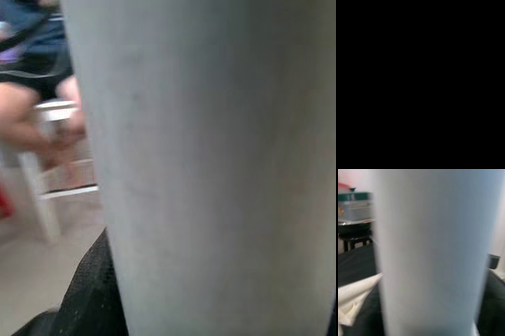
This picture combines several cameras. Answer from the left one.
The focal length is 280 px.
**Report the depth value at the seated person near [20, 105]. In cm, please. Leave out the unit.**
89.2

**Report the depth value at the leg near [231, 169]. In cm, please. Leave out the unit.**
4.7

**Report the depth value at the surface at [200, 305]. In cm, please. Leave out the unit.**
6.0

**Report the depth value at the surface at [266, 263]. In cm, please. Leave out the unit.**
5.5

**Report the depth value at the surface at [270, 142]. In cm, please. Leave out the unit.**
4.5

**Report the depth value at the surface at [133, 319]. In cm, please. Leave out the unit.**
6.5

